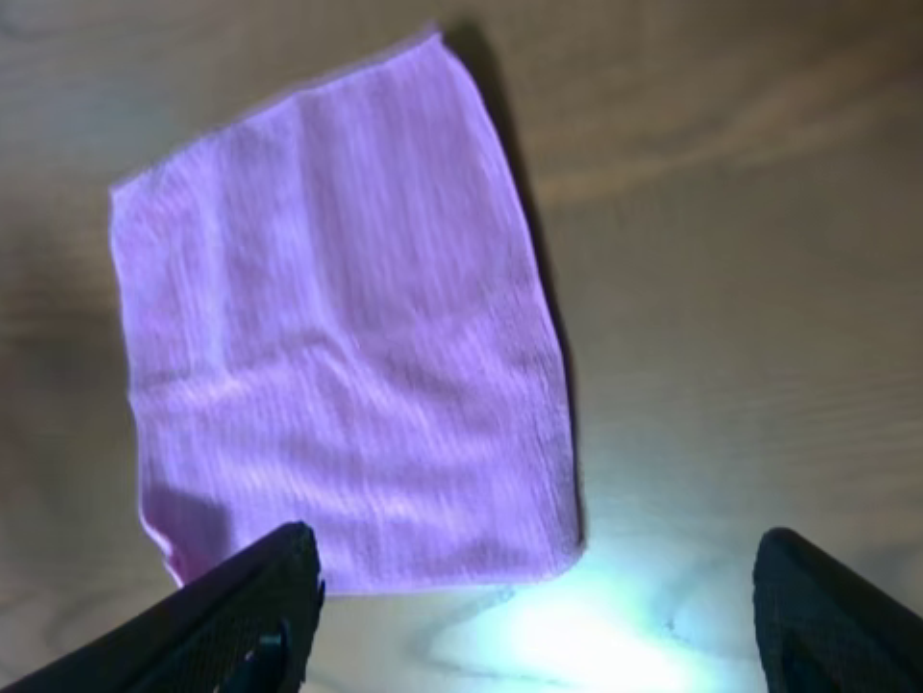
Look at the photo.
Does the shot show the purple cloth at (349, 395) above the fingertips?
Yes
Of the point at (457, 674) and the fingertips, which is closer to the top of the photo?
The fingertips
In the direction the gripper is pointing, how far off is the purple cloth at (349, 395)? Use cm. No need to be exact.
24 centimetres
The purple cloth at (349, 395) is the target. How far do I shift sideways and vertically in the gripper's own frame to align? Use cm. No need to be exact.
Left 11 centimetres, down 10 centimetres
